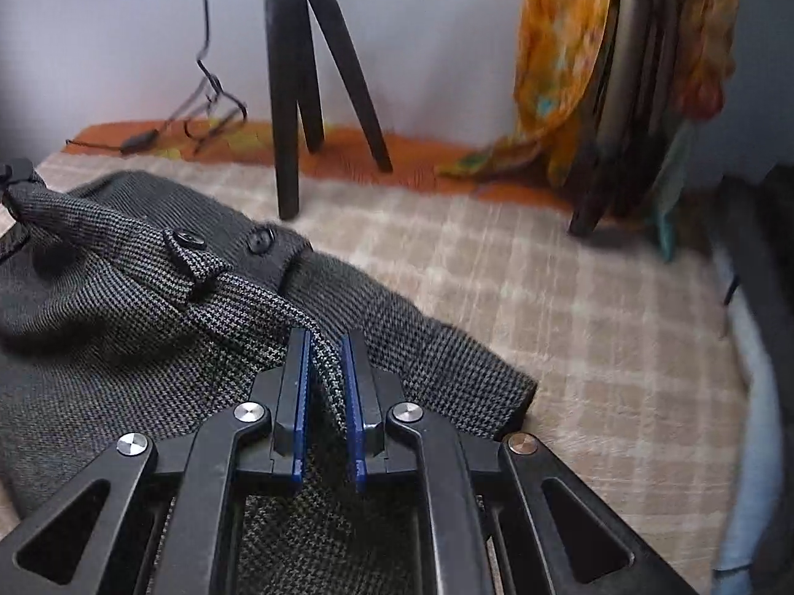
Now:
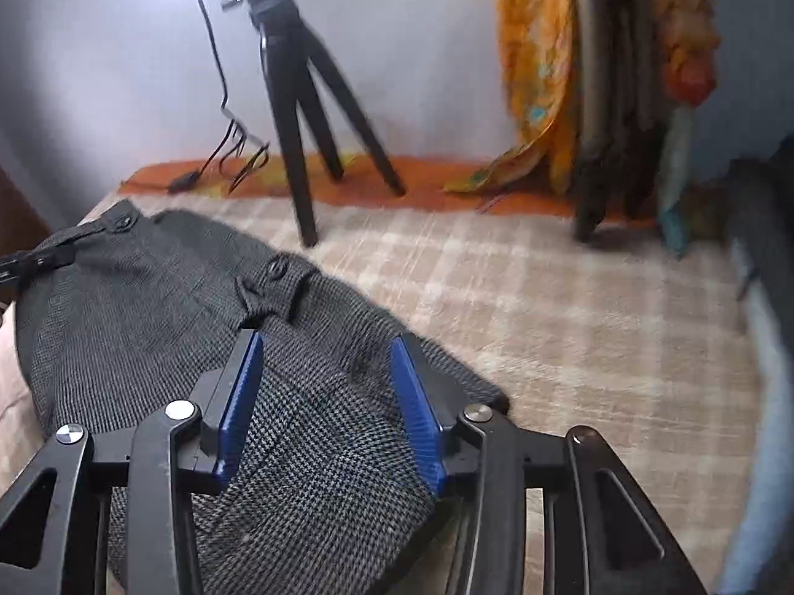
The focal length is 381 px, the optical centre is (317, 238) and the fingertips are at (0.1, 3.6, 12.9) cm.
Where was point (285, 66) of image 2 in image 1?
[290, 18]
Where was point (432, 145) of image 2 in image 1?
[419, 123]
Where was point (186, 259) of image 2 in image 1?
[152, 226]
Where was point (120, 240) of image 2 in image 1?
[70, 203]
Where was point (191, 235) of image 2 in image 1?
[151, 200]
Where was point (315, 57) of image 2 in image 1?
[323, 15]
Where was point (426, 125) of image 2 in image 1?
[417, 102]
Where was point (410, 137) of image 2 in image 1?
[398, 113]
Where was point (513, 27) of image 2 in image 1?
[539, 17]
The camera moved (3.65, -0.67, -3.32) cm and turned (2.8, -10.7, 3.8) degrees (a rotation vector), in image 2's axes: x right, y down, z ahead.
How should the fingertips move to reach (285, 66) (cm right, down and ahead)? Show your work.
Same point in image 1: (290, 18)
Lens distortion: significant, but it mostly cancels in the depth
Without the rotation = (290, 18) rotated by (-2.8, 10.7, -3.8) degrees = (348, 42)
Disparity in x = 348 − 285 = 63 px
Pixels from centre = 348 − 317 = 31 px
Depth = (focal length × move right − pixels from centre × move ahead) / disparity = (381 × 3.65 − 31 × (-3.32)) / 63 = (1390.65 − (-102.92)) / 63 = 1493.57 / 63 = 23.7 cm
Right of the camera ≈ -2.2 cm
Down from the camera ≈ -11.6 cm
Offset = (right, down, depth) − fingertips = (-2.2, -11.6, 23.7) − (0.1, 3.6, 12.9) = (-2.3, -15.2, 10.8) cm
Is that point where the fingertips would close? no
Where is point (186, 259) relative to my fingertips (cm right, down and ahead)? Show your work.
Same point in image 1: (152, 226)
Lens distortion: too large to triangulate
Depth ≈ 27.4 cm
Right of the camera ≈ -9.8 cm
Down from the camera ≈ 1.5 cm
Offset = (right, down, depth) − fingertips = (-9.8, 1.5, 27.4) − (0.1, 3.6, 12.9) = (-9.9, -2.1, 14.5) cm
Is that point where the fingertips would close? no
